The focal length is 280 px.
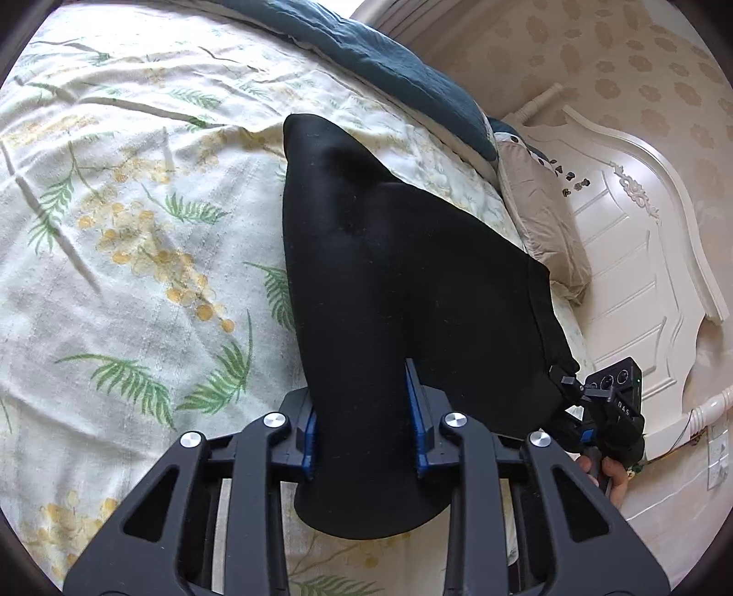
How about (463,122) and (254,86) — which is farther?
(463,122)

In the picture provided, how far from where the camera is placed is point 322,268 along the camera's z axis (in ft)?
0.38

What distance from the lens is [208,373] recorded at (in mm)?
110

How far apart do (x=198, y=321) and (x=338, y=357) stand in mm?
72

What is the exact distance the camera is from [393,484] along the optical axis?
82 millimetres

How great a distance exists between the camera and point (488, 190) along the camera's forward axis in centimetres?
68.9

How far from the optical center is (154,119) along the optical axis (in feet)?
0.44

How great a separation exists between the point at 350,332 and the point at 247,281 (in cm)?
7.5

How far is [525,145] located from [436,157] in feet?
1.71

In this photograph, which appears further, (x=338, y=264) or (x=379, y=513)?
(x=338, y=264)

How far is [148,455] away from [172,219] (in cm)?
11.9

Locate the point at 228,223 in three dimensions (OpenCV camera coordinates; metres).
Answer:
(-0.082, -0.044, 0.152)

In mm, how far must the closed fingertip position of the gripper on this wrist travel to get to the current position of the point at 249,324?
63

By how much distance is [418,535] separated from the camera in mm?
129

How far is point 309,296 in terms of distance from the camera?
0.363 feet

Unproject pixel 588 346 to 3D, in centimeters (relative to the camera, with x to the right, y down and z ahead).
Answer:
(72.5, 15.9, 70.3)

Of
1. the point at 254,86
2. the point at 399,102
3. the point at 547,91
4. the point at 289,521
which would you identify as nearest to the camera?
the point at 289,521

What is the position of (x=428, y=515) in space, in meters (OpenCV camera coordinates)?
(0.022, 0.077, 0.077)

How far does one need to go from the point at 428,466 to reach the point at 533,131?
61.12 inches

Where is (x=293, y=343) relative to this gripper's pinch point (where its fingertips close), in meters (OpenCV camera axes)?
(-0.039, -0.010, 0.016)

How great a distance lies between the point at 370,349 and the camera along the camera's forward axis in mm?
105

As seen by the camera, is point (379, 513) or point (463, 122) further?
point (463, 122)

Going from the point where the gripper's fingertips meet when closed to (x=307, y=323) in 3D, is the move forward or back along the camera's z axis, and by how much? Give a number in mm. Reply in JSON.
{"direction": "back", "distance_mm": 24}

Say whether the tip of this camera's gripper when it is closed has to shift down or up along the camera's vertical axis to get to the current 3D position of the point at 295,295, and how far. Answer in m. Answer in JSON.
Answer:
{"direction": "up", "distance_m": 0.036}

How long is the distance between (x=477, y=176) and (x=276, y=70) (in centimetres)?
60.3

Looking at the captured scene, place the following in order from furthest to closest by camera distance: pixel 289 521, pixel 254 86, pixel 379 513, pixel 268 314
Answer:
pixel 254 86
pixel 268 314
pixel 289 521
pixel 379 513

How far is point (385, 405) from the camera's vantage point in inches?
3.75
